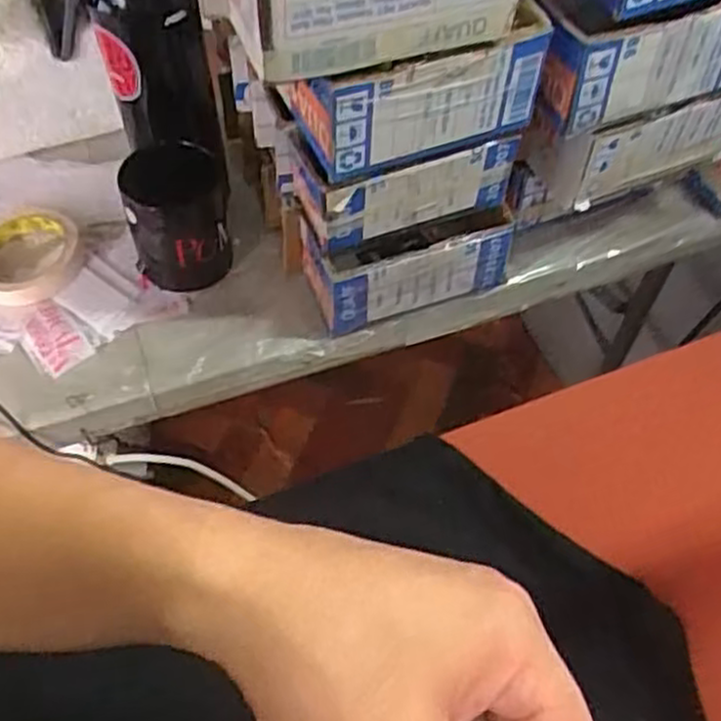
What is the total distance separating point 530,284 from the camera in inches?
26.67

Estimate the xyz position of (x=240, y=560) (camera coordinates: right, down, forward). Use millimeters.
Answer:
(-32, 54, 209)

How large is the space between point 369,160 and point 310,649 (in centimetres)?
36.2

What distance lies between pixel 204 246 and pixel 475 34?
28.8 centimetres

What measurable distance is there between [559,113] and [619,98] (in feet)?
0.136

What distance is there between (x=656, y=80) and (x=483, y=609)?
437 mm

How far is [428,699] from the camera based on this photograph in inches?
7.92

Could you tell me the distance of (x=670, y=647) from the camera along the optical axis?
36.1cm

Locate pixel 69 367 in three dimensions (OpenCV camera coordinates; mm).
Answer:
(-234, 6, 623)

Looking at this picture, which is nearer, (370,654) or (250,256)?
(370,654)

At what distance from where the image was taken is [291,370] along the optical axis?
2.126ft

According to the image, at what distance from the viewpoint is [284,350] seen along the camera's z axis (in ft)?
2.079

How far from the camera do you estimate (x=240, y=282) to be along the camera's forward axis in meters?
0.671

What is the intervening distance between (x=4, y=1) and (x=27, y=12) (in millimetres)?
23

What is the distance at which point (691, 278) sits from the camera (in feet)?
3.045

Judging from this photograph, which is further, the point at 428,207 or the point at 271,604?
the point at 428,207

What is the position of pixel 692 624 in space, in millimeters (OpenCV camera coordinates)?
(160, 127, 373)

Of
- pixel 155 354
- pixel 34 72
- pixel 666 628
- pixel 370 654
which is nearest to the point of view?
pixel 370 654

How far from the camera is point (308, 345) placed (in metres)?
0.636

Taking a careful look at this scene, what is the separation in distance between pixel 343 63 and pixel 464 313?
11.37 inches

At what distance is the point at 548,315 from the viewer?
40.04 inches

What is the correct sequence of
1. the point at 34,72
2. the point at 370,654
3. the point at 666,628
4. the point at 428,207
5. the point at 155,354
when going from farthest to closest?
the point at 34,72 → the point at 155,354 → the point at 428,207 → the point at 666,628 → the point at 370,654

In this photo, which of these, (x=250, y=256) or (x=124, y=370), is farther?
(x=250, y=256)
